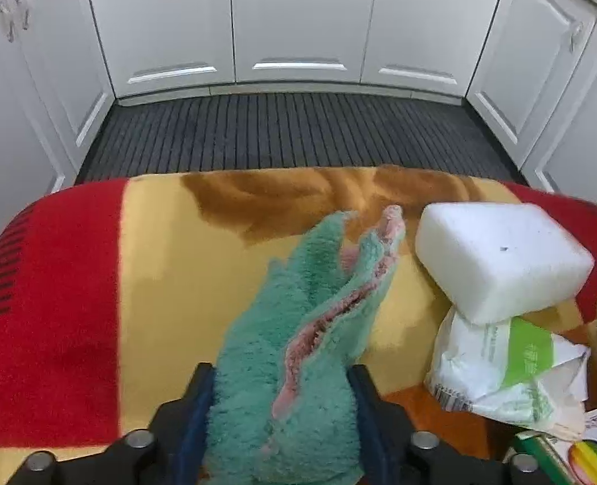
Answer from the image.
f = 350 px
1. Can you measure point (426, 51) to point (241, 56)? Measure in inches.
Best guess: 26.3 inches.
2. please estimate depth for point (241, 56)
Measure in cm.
Its depth is about 109.1 centimetres.
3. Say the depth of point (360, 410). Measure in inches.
Around 3.5 inches.
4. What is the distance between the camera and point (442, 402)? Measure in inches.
That's 4.6 inches.
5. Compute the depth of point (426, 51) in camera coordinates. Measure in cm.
Roughly 111.2 centimetres from the viewpoint.
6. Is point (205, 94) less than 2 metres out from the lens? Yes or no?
Yes.
